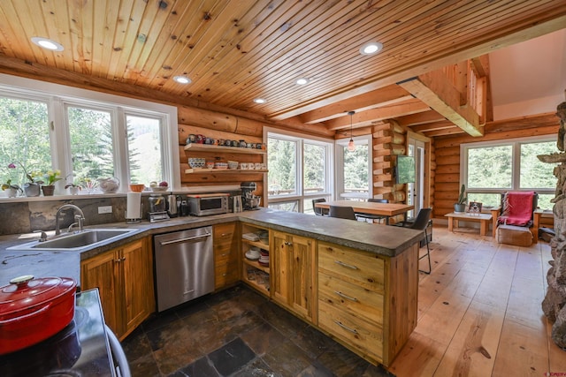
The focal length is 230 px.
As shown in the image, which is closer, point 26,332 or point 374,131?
point 26,332

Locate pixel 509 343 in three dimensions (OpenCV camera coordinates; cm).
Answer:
(175, 120, 176)

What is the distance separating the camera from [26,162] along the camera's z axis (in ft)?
6.81

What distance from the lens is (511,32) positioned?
1.66 m

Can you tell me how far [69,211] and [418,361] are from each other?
10.5 feet

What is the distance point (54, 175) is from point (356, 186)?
16.1 ft

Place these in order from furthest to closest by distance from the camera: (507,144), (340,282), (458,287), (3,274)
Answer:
(507,144), (458,287), (340,282), (3,274)

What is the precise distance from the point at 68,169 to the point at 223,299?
2.05 m

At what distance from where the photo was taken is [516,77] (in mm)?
4289

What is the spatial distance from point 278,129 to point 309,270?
2.73 metres

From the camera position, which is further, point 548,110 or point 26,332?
point 548,110

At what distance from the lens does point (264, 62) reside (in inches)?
81.5

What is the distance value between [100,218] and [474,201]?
7.47 meters

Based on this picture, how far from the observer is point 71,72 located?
219 centimetres

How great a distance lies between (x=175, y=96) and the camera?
9.38ft

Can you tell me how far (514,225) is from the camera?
14.6ft

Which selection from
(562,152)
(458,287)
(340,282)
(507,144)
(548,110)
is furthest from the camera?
(507,144)

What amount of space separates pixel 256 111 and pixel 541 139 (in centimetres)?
602

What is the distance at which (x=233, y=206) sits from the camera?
291cm

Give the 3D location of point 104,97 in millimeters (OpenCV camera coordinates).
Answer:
(-1862, -952, 2377)

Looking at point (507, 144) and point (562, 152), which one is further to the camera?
point (507, 144)

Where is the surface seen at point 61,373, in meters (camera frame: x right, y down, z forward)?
(-0.51, 0.42, 0.52)

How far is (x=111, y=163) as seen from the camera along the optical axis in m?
2.50
